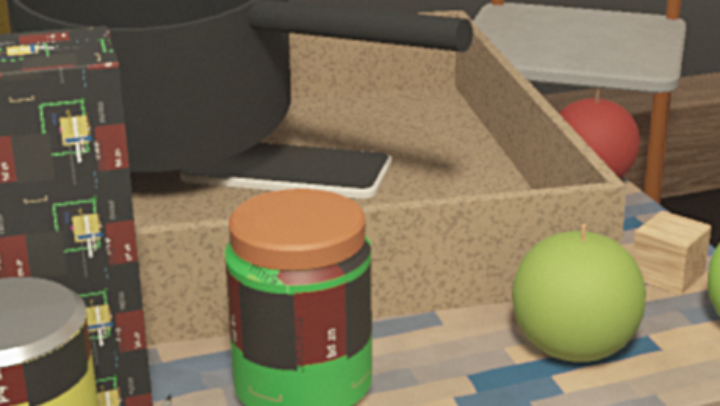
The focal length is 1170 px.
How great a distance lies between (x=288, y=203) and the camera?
642 mm

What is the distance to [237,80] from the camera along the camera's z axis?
2.738ft

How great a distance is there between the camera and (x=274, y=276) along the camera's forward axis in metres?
0.604

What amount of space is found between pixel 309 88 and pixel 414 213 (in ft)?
1.299

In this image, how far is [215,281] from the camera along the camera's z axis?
70.8cm

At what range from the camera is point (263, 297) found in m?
0.609

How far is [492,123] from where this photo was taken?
995 mm

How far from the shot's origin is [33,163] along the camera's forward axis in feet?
1.870

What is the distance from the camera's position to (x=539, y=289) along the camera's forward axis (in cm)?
66.2

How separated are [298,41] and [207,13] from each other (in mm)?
106

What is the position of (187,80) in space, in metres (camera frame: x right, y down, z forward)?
(-0.118, -0.084, 0.813)

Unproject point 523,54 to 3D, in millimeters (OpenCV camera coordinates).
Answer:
(315, -287, 2229)

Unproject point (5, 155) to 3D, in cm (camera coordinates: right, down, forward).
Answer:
(-16.6, -2.2, 56.5)

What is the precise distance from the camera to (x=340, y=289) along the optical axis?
2.005ft

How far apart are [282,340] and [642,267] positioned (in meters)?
0.276
